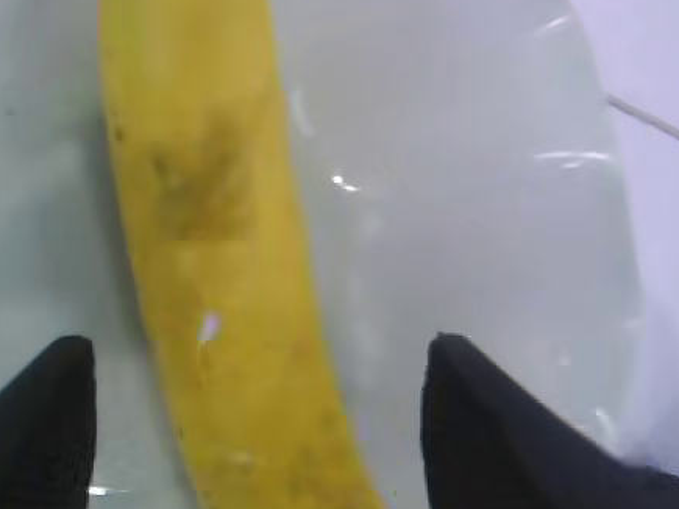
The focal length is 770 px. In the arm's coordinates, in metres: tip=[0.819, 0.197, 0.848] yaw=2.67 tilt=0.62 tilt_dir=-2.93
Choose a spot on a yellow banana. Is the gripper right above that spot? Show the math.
Yellow banana: at (294, 508)
Going straight down, the gripper lands at: (112, 323)
Error right in the image ≈ 0.030 m
Error up in the image ≈ -0.036 m
Image right, in the arm's axes = (cos(yaw), sin(yaw)) = (cos(2.67), sin(2.67)) = (-0.891, 0.454)
Image up, in the arm's axes = (-sin(yaw), cos(yaw)) = (-0.454, -0.891)
Move = error right × image right + error up × image up = 0.030 × (-0.891, 0.454) + (-0.036) × (-0.454, -0.891) = (-0.010, 0.046) m
Goal = tip + move = (0.819, 0.197) + (-0.010, 0.046) = (0.809, 0.243) m
Distance to move = √((-0.010)² + 0.046²) = 0.047 m
Lined up (within 0.02 m)? 0.047 ≥ 0.02, so no
